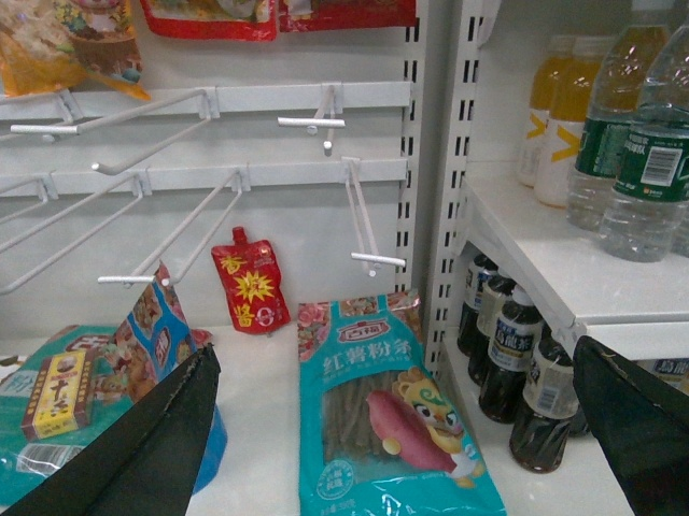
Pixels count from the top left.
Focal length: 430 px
From the tips of the fingers, how far forward along the approach axis is the bottle @ 628,61? Answer: 35.3 cm.
left/right distance from the fingertips to the shelf lip @ 551,255 Answer: 18.3 cm to the right.
sideways move needed to align with the bottle @ 628,61? Answer: 24.1 cm to the right.
How far should I advance the hand so its fingertips are level with the shelf lip @ 551,255? Answer: 28.8 cm.
